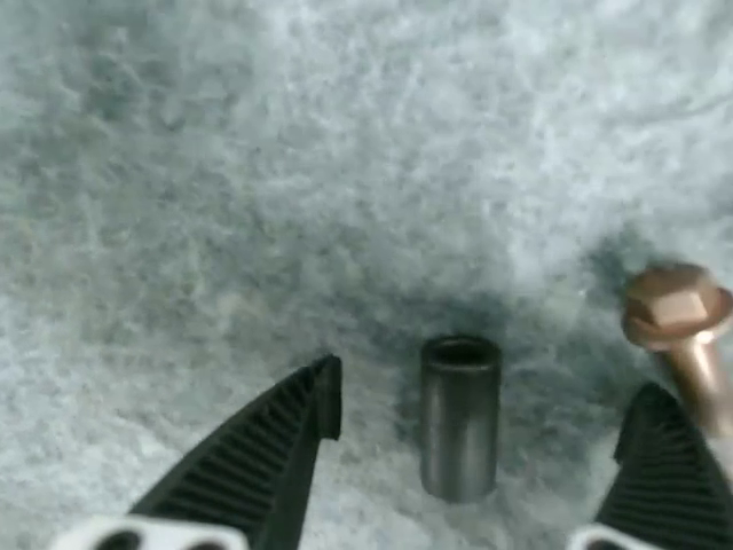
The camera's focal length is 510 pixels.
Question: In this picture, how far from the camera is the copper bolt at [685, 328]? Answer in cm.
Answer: 10.2 centimeters

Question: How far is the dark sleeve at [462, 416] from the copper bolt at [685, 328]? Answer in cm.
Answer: 4.8 centimeters

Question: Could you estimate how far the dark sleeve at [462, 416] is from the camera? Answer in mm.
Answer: 114 millimeters

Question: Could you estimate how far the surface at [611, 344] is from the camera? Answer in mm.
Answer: 115 millimeters

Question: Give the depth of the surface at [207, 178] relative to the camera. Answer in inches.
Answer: 4.8 inches

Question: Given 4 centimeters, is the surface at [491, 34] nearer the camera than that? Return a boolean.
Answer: false

